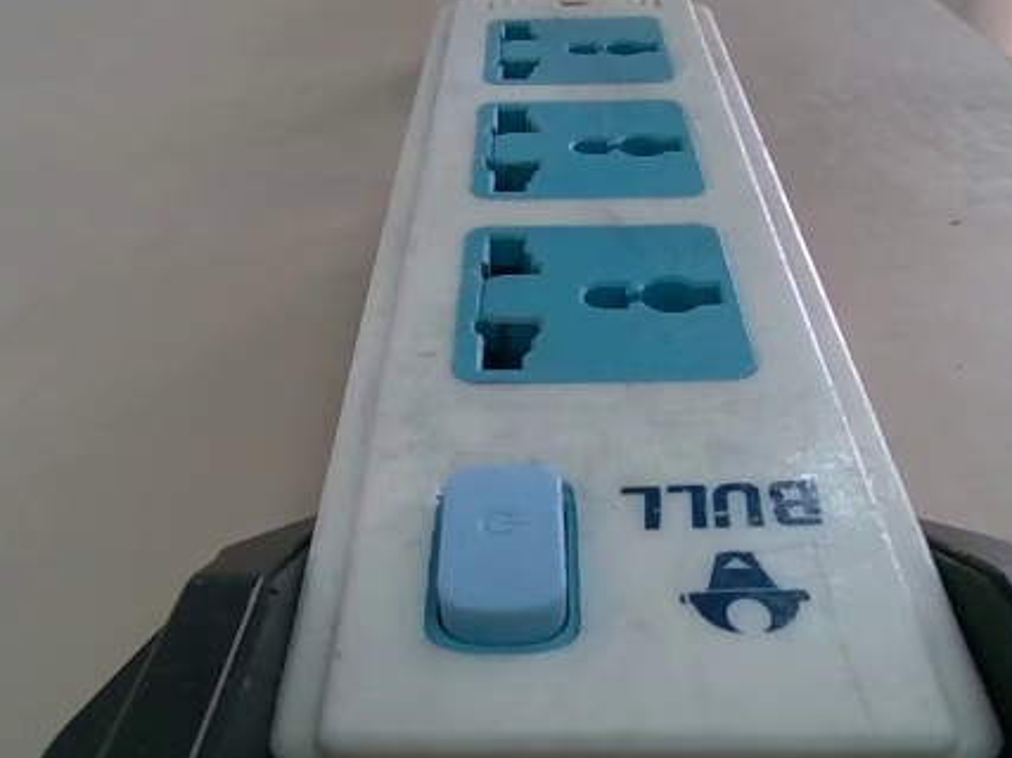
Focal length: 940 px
(1) How far should the jaws open to grab the blue switch in centimetres?
Solution: 1
(2) Depth reading at the power strip in centimetres?
Solution: 7
